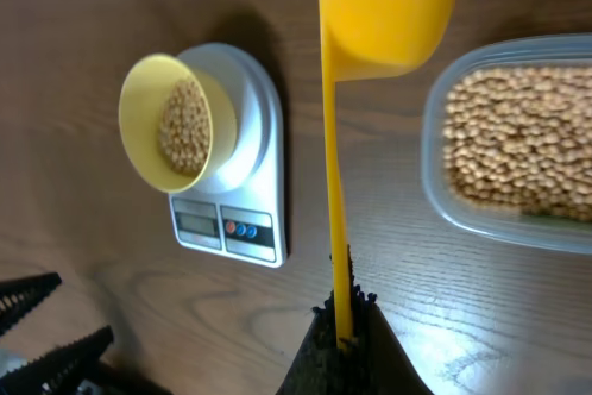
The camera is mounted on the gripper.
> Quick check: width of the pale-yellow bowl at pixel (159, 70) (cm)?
12.0
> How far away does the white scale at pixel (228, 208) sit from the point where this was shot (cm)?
40.6
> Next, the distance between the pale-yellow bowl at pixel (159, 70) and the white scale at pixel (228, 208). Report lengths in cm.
14.7
